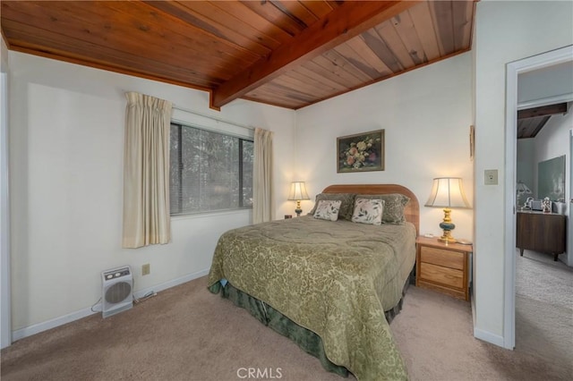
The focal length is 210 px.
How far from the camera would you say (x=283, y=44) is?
205cm

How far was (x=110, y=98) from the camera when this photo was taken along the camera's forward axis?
217 centimetres

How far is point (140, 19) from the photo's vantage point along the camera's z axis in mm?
1621

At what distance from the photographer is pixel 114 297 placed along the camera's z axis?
2.03 m

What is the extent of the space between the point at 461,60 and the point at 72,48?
396 cm

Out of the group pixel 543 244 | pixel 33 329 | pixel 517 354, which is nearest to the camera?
pixel 517 354

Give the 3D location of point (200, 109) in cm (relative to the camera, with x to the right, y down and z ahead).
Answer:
(-117, -110, 288)

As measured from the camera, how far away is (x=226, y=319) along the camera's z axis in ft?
6.30

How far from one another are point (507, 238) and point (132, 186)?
10.9ft

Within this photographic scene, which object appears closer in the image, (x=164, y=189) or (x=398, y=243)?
(x=398, y=243)

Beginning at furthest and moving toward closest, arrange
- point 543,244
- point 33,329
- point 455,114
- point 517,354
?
point 543,244 > point 455,114 > point 33,329 > point 517,354

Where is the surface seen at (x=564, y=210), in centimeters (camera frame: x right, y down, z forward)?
(399, 29, 306)

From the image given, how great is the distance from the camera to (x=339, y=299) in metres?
1.27

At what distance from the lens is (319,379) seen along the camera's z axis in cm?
131

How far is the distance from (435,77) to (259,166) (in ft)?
8.69

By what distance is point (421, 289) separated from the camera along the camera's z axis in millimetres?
2393

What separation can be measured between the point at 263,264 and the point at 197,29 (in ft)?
6.68

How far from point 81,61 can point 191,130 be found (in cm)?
114

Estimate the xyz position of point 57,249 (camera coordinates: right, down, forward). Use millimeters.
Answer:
(-2045, 524, 1904)

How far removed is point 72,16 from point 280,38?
1.56m

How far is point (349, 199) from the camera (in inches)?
120

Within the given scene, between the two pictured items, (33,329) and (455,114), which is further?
(455,114)
